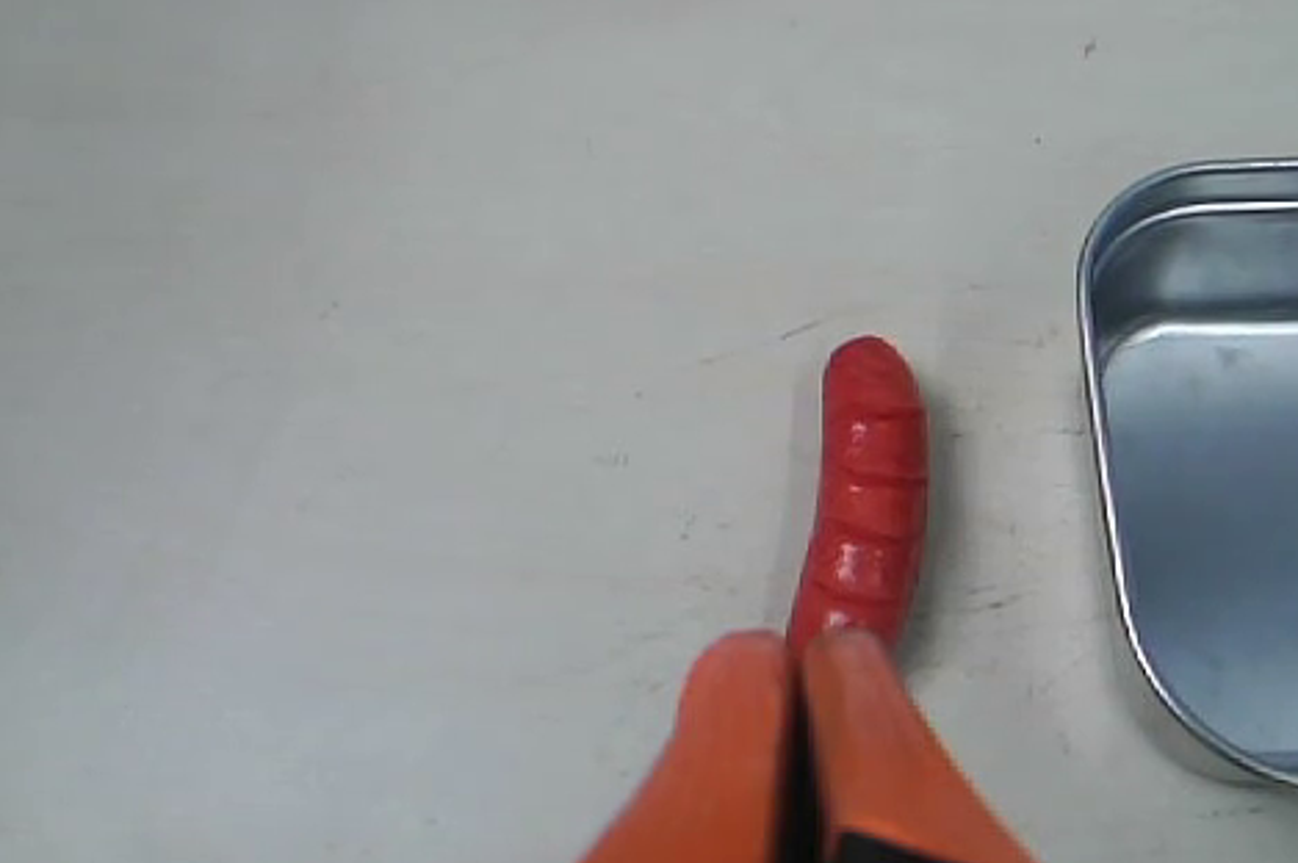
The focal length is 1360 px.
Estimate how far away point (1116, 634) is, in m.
0.350
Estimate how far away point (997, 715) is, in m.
0.341
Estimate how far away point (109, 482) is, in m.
0.368
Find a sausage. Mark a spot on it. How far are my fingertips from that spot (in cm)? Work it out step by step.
Where the fingertips would meet: pixel (800, 740), depth ≈ 12.0 cm
Sausage: pixel (864, 499), depth ≈ 33.4 cm
Ahead = object depth − fingertip depth = 33.4 − 12.0 = 21.4 cm
Right of the fingertips ≈ 1.9 cm
Down from the fingertips ≈ -0.2 cm
Straight-line distance = √(ahead² + right² + down²) = √(21.4² + 1.9² + (-0.2)²) = 21.5 cm
